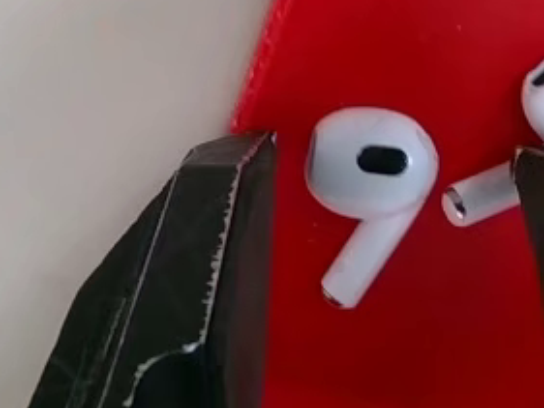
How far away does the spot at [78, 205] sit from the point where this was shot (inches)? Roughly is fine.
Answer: ~5 inches.
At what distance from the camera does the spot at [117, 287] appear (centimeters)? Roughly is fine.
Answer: ~7 centimeters.
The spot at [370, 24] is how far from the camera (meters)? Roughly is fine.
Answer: ~0.10 meters.
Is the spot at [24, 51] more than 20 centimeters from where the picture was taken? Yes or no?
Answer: No.
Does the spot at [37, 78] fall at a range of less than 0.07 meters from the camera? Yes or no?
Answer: No.
